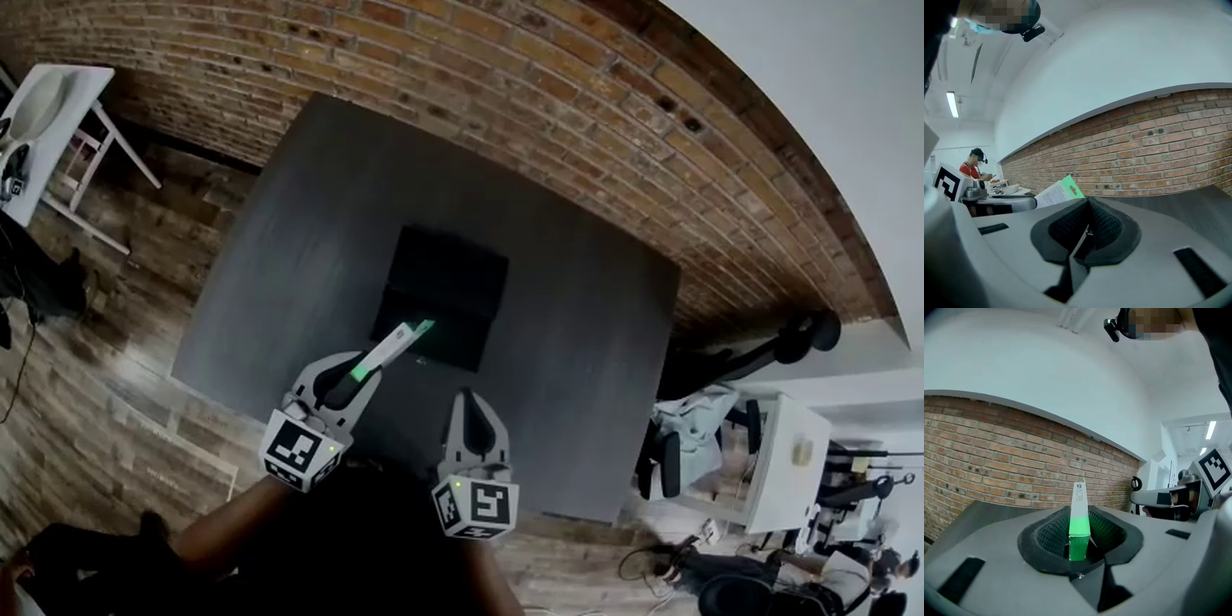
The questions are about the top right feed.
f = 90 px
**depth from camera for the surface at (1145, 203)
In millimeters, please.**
about 455 mm

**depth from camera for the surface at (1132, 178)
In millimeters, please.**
about 572 mm

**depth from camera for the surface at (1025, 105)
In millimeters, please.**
about 1130 mm

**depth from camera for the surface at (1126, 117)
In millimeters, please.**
about 561 mm

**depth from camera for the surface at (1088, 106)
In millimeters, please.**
about 582 mm

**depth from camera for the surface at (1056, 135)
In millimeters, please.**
about 981 mm

